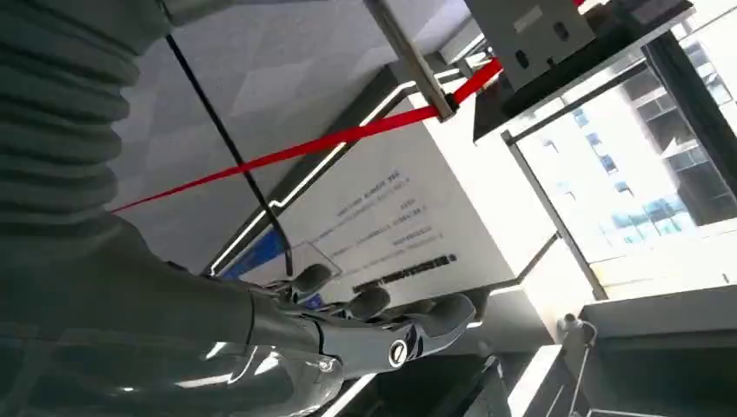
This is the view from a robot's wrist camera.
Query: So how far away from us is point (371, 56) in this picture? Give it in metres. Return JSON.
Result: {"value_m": 2.9}
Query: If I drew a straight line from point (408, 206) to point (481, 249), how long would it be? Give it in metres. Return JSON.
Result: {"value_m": 0.8}
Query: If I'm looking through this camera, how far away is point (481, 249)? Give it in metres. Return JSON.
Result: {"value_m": 3.3}
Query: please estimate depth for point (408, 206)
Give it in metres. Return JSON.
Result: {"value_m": 3.7}
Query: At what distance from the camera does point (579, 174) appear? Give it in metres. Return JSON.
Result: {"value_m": 3.8}
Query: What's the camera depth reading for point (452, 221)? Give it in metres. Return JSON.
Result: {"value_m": 3.4}
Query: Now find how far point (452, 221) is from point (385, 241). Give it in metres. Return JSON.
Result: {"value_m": 1.0}
